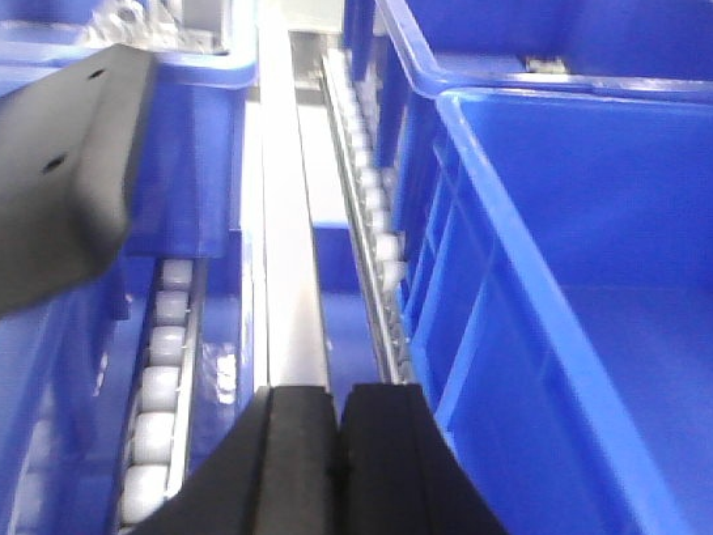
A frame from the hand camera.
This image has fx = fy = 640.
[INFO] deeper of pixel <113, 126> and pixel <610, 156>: pixel <610, 156>
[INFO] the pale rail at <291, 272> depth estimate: 52.6 cm
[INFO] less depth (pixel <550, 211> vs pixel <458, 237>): pixel <458, 237>
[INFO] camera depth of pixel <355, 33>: 82.2 cm
